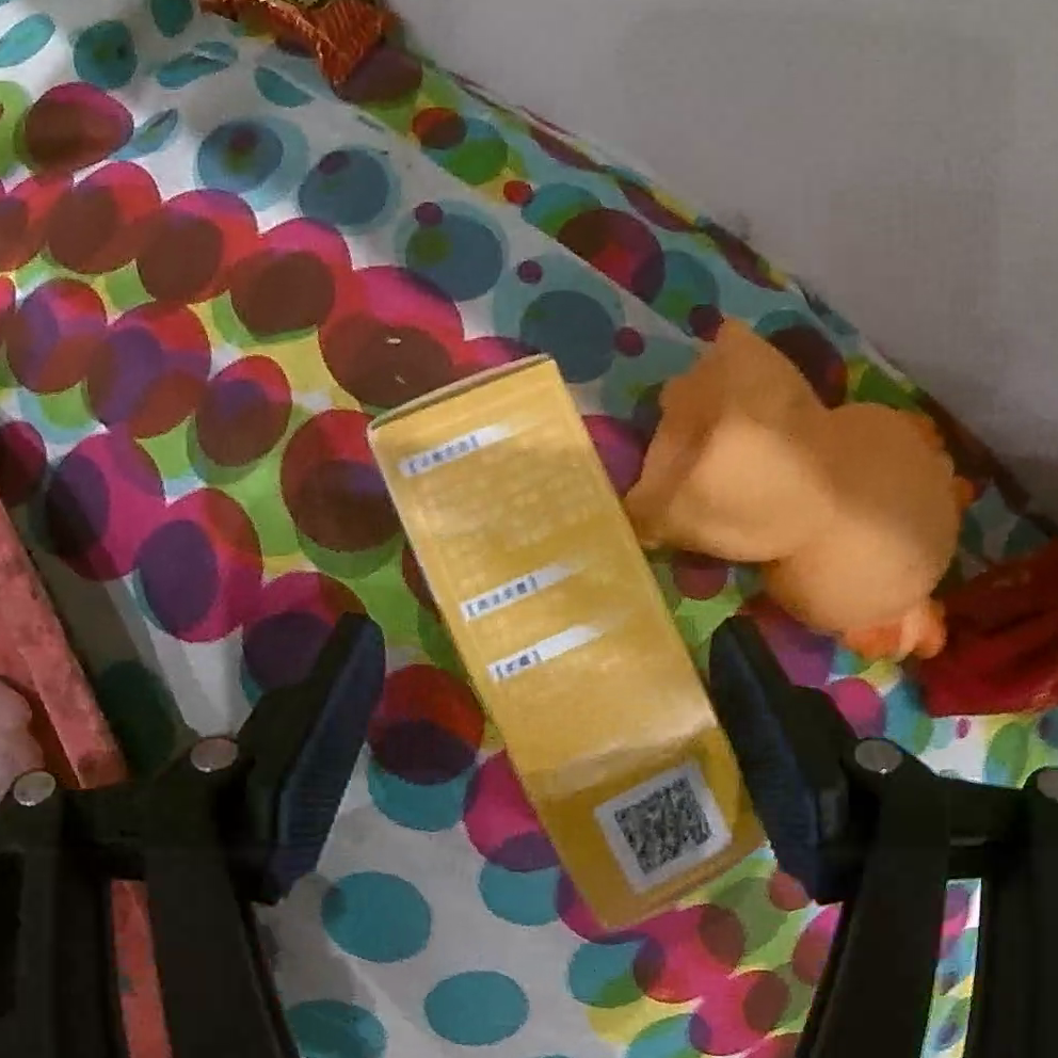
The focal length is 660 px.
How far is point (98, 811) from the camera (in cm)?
6.1
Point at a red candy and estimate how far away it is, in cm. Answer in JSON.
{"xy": [295, 2], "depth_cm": 14.6}
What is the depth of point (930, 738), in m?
0.146
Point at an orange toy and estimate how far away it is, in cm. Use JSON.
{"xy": [823, 503], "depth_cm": 11.0}
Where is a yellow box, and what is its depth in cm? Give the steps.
Pixel: (557, 631)
Edge pixels: (472, 687), (663, 597)
Span in the image = √((663 - 472)² + (687 - 597)²) = 211 px
True span ≈ 2.9 cm
Depth = focal length × true span / span in the image = 660 × 2.9 / 211 = 9.1 cm
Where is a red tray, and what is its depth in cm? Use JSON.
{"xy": [13, 567], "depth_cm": 8.2}
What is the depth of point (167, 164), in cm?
14.1
